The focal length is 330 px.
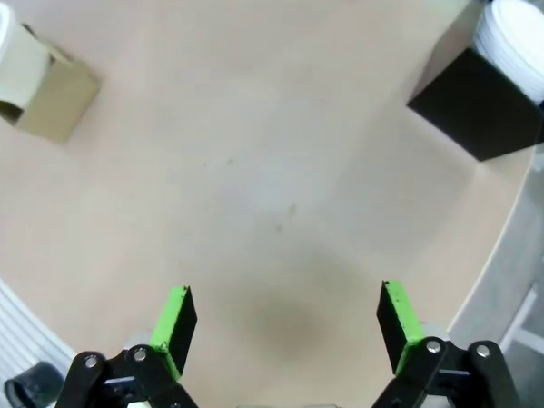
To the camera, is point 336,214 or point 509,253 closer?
point 336,214

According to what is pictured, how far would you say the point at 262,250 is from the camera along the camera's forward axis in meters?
0.325

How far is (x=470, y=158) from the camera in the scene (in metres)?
0.324

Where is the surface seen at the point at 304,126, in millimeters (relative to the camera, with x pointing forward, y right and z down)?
(330, 33, -79)

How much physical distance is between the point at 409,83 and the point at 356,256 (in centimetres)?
19.9

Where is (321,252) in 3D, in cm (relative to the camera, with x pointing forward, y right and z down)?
(32.4, 4.9, 4.8)

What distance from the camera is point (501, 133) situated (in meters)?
0.249

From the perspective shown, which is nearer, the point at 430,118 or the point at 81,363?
the point at 81,363

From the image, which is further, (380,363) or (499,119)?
(380,363)

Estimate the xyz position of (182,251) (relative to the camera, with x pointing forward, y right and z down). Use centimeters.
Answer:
(32.7, -9.2, 4.8)

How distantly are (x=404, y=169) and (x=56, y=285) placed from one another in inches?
16.45

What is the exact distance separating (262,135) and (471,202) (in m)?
0.240

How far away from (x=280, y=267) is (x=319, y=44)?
0.242 m

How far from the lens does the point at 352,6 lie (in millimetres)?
336

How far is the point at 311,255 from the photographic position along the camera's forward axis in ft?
1.062

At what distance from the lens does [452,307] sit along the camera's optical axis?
0.316 meters

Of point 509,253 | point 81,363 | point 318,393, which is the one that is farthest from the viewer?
point 509,253

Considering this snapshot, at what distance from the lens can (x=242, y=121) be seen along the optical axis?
1.090ft

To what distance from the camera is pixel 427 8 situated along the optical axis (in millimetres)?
333

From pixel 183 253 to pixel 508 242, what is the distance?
1156 mm

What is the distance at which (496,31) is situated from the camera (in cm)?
19.7

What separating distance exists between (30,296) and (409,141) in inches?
19.25

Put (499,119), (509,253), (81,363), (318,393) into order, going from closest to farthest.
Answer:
(81,363) → (499,119) → (318,393) → (509,253)
